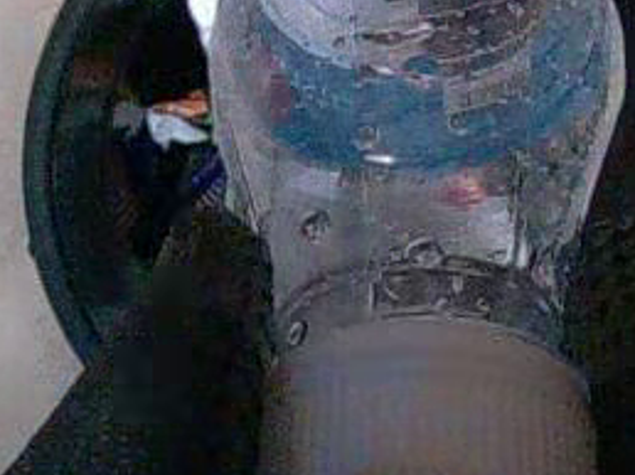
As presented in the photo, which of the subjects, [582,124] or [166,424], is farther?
[582,124]

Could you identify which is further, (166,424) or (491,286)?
(491,286)

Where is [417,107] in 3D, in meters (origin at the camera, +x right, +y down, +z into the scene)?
(0.010, -0.013, 0.099)

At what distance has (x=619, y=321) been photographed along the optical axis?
8.3cm

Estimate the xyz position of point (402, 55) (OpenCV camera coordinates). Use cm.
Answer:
(0.9, -1.9, 10.2)

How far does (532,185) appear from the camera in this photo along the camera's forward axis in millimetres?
98

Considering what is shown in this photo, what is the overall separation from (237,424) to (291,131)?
41mm

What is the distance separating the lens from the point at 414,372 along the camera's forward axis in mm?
77

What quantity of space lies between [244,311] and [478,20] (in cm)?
4.2

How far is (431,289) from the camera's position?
87 millimetres

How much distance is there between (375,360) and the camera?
0.079m

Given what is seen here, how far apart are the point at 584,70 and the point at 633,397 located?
0.043 metres

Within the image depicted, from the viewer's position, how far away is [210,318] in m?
0.078

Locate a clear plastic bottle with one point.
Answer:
(412,67)

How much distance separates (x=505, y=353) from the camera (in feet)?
0.260

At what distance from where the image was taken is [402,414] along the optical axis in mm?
75

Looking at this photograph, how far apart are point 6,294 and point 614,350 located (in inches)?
21.84
